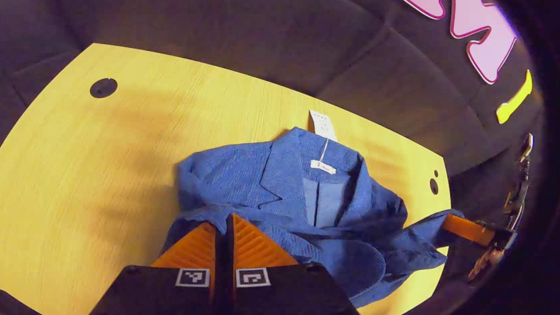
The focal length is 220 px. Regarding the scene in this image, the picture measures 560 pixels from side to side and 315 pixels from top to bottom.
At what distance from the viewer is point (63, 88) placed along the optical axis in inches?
9.27

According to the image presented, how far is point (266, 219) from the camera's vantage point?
265mm

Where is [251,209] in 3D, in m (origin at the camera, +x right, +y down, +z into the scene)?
(-0.034, 0.076, 0.269)

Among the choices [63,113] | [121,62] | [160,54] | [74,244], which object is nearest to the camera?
[74,244]

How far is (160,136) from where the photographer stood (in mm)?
286

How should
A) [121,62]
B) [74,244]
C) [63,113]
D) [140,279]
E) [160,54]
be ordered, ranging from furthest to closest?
[160,54], [121,62], [63,113], [74,244], [140,279]

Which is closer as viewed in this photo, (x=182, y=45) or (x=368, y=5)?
(x=368, y=5)

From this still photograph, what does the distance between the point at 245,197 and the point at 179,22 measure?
0.368 meters

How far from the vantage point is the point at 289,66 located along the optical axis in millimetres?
405

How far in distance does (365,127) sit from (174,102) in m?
0.429

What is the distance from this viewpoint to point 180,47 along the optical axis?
353 mm

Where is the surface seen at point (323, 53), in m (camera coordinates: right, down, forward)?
(0.096, -0.221, 0.368)

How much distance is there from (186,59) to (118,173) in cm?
31.3

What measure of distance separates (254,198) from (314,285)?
0.725 ft

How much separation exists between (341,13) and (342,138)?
0.275m

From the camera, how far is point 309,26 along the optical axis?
315 millimetres

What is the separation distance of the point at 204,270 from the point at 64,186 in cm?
28.2

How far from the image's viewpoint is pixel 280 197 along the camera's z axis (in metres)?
0.304

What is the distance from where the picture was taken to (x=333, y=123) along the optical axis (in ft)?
1.488

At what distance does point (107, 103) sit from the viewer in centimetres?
26.9

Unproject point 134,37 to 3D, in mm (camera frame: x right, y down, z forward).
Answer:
(-290, -293, 311)

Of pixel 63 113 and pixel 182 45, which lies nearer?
pixel 63 113

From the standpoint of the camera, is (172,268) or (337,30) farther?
(337,30)
